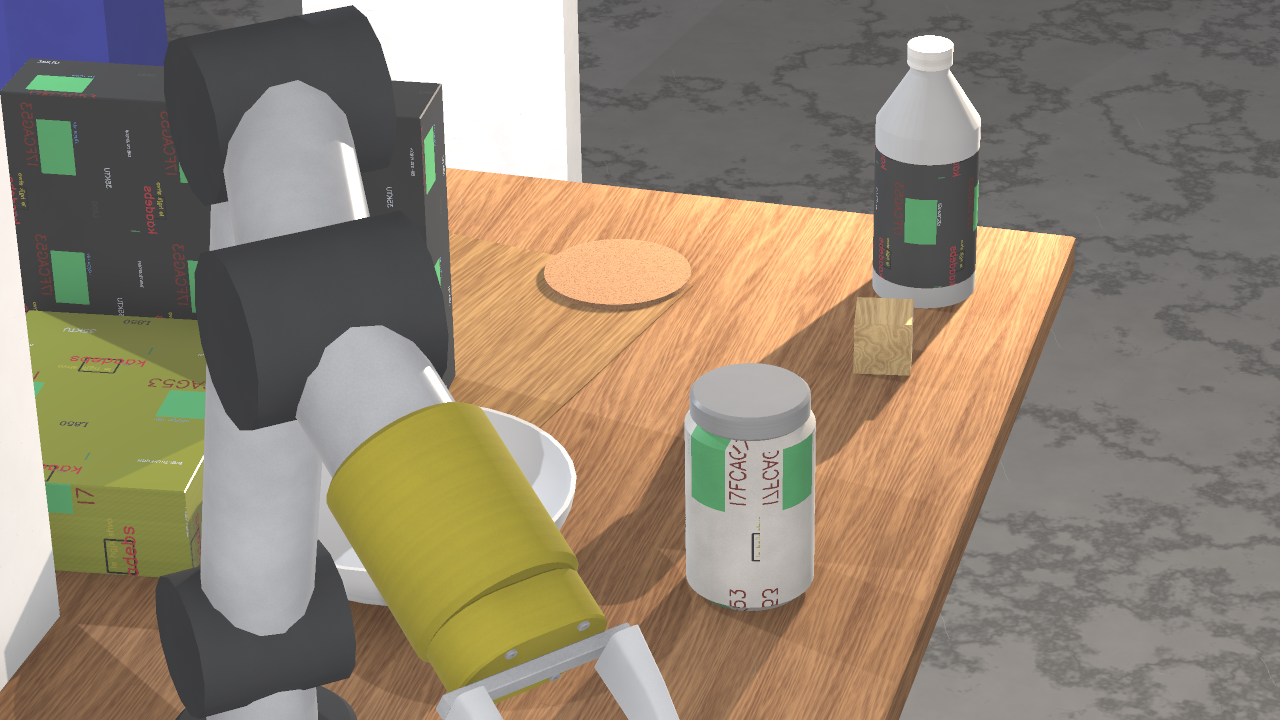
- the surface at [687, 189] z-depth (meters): 4.18
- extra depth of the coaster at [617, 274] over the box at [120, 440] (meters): 0.31
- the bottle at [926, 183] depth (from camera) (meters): 2.16
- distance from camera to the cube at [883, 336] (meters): 2.11
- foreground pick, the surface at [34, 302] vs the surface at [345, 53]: surface at [345, 53]
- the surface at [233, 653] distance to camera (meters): 1.65
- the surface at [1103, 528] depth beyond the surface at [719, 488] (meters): 1.59
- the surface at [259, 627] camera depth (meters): 1.65
